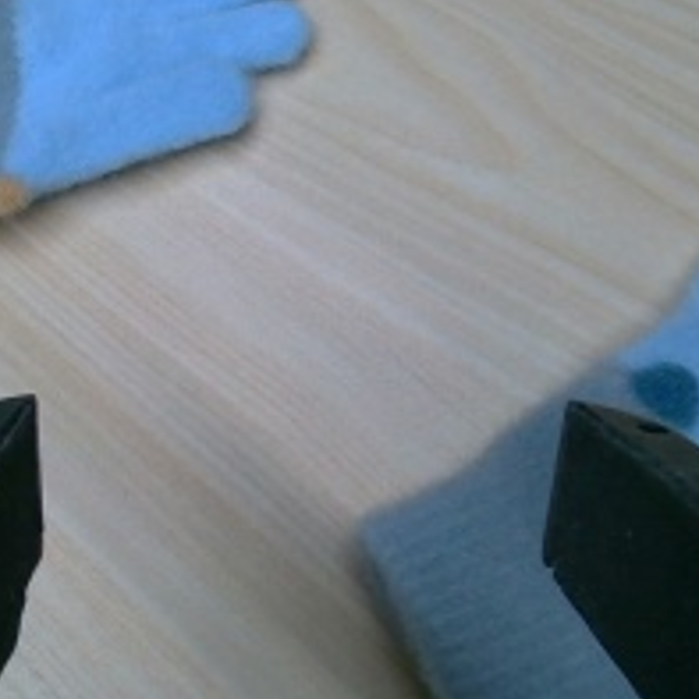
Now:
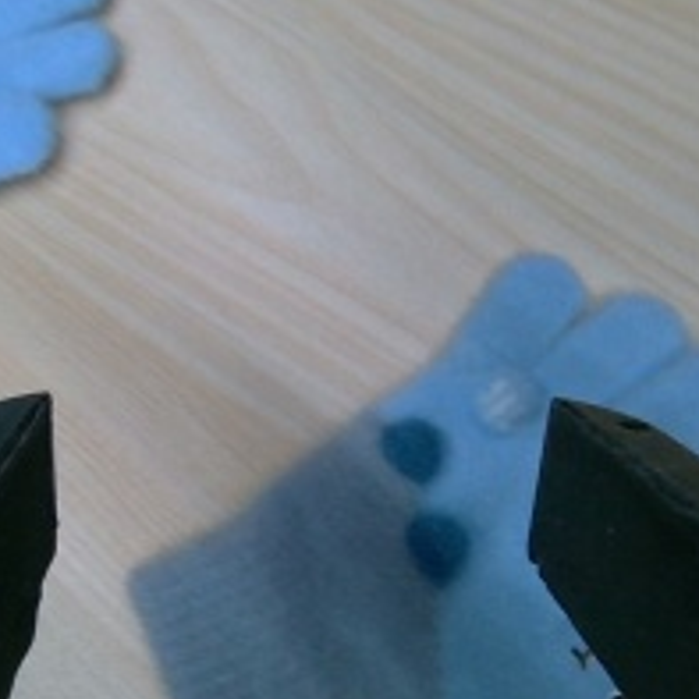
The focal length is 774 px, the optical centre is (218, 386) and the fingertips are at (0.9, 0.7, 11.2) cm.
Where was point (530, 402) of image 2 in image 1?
out of view
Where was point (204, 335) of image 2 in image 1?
[411, 292]
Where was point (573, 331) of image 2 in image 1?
out of view
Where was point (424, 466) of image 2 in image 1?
[684, 410]
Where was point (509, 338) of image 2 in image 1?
out of view
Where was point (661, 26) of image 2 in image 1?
out of view
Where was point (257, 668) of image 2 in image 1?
[521, 618]
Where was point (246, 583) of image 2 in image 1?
[498, 528]
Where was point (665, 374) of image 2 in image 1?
out of view
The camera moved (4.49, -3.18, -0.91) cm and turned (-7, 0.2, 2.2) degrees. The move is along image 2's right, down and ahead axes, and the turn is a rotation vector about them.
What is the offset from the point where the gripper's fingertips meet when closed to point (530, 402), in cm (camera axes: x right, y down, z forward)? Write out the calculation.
Match in image 1: out of view, so can't triangulate
Depth ≈ 15.3 cm
Right of the camera = (x - centre x) * depth / focal length = (530 - 218) * 15.3 / 774 = 6.2 cm
Down from the camera = (y - centre y) * depth / focal length = (402 - 386) * 15.3 / 774 = 0.3 cm
From the fingertips = (right, down, depth) - fingertips = (6.2, 0.3, 15.3) - (0.9, 0.7, 11.2) = (5.3, -0.4, 4.1) cm
Would the fingertips close on that exact spot? no
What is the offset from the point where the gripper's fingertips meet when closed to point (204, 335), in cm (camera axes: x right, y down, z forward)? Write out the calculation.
Match in image 1: (411, 292)
Lens distortion: small
Without the rotation = (411, 292) rotated by (7, -0.2, -2.2) degrees = (407, 187)
Shift in x = 407 - 204 = 203 px
Pixels from centre = 407 - 218 = 189 px
Depth = (focal length * move right - pixels from centre * move ahead) / shift = (774 * 4.49 - 189 * (-0.91)) / 203 = (3475.26 - (-171.99)) / 203 = 3647.25 / 203 = 18.0 cm
Right of the camera = (x - centre x) * depth / focal length = (204 - 218) * 18.0 / 774 = -0.3 cm
Down from the camera = (y - centre y) * depth / focal length = (335 - 386) * 18.0 / 774 = -1.2 cm
From the fingertips = (right, down, depth) - fingertips = (-0.3, -1.2, 18.0) - (0.9, 0.7, 11.2) = (-1.2, -1.9, 6.8) cm
Would the fingertips close on that exact spot? no
